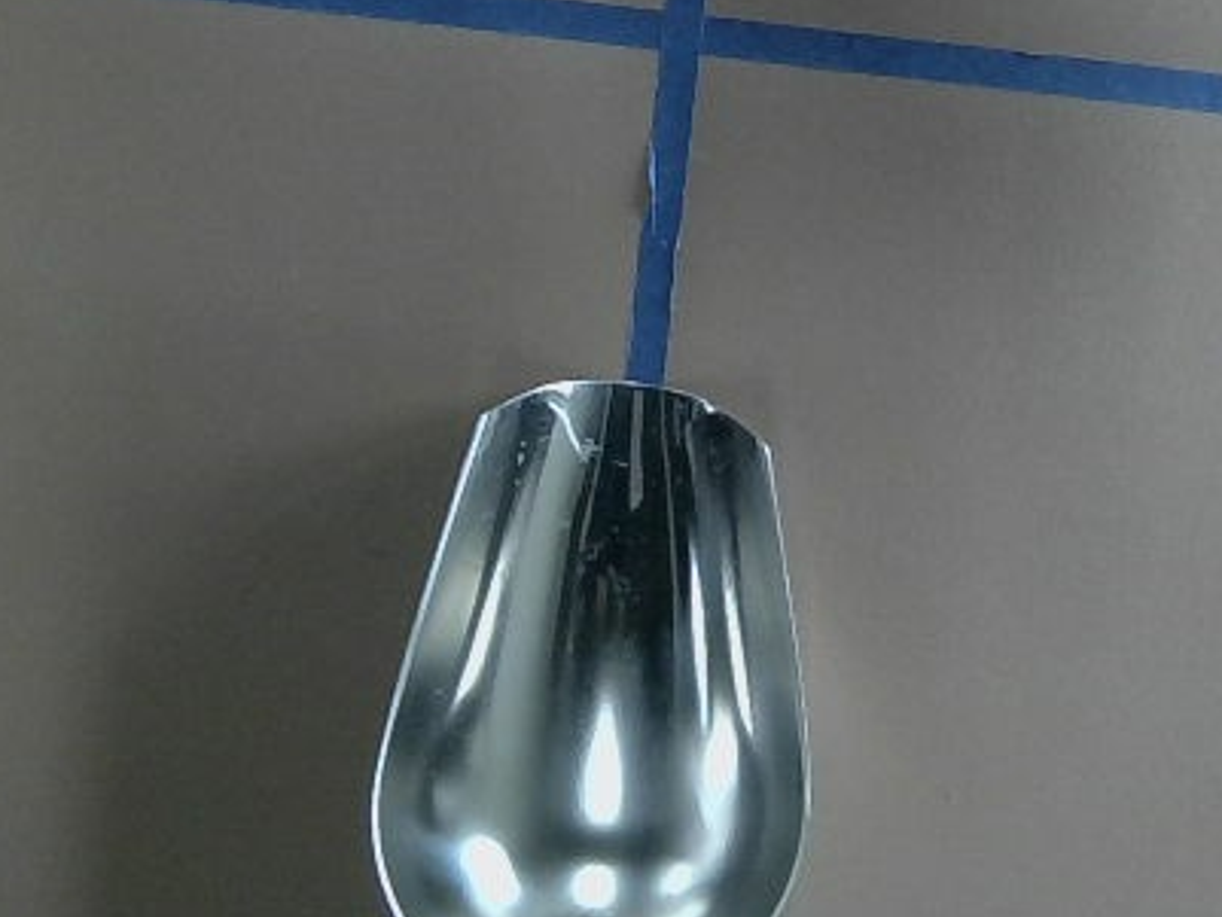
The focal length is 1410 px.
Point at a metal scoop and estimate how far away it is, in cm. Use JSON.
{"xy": [595, 750], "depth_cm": 32.5}
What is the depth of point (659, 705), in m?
0.33
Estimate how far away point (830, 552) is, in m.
0.36
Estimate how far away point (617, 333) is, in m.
0.35
